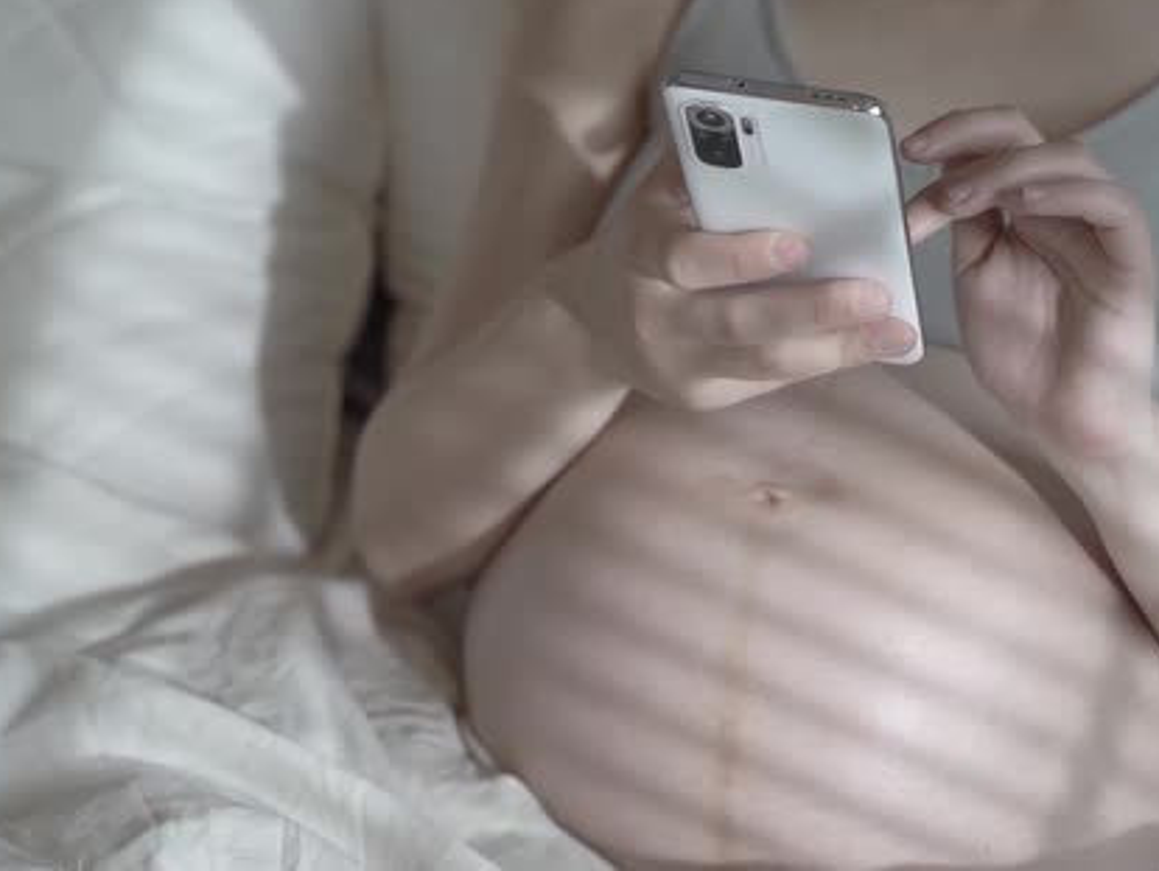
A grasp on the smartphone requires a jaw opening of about 6.5 cm.
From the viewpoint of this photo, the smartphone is 104.2 cm away.
